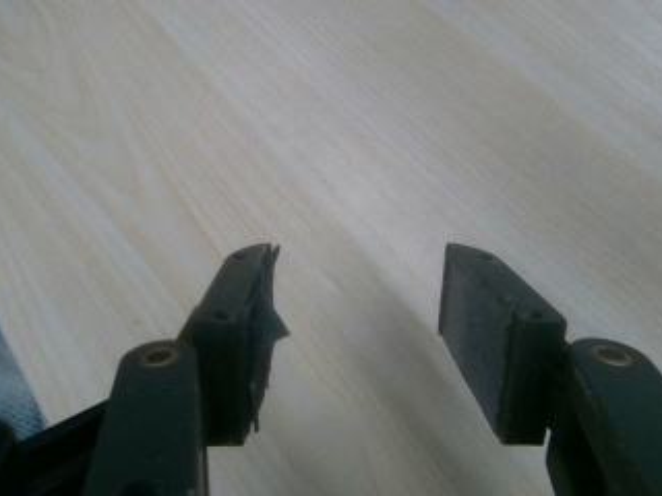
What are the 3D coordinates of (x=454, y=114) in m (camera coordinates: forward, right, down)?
(0.158, 0.043, -0.046)

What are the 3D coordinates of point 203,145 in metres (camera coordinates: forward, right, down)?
(0.163, -0.046, -0.037)

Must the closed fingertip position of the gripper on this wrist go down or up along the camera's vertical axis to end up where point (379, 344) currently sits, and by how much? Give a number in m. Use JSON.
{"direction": "down", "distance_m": 0.023}

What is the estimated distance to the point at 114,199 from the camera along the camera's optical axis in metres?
0.159

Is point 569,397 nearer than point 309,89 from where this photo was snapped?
Yes

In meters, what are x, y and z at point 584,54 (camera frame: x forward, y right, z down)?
(0.160, 0.089, -0.068)

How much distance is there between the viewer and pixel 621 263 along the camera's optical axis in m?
0.137

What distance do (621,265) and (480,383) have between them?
3.20 inches

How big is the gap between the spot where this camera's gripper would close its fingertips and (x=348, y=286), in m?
0.031

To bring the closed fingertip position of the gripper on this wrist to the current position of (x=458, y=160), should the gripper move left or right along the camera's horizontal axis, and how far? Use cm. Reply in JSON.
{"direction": "right", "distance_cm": 3.7}

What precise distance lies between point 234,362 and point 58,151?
14.3 cm

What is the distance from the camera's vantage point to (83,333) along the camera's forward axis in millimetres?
145

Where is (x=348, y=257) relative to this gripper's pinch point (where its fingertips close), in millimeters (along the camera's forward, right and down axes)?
(33, 0, -3)

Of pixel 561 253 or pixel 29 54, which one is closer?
pixel 561 253

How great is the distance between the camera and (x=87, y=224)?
157mm

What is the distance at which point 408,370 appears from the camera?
13.3 cm

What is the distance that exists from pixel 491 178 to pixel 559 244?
0.097ft

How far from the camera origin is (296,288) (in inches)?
5.67

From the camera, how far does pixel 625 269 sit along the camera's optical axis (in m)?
0.137

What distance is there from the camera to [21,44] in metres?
0.186

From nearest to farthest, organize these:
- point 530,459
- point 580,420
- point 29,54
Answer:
point 580,420 < point 530,459 < point 29,54

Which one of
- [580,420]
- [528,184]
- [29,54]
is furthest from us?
[29,54]

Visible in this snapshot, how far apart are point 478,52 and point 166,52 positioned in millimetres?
120

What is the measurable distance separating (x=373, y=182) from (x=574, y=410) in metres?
0.100

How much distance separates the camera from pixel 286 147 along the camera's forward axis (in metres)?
0.160

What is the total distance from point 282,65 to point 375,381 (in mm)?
120

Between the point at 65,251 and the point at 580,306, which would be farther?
the point at 65,251
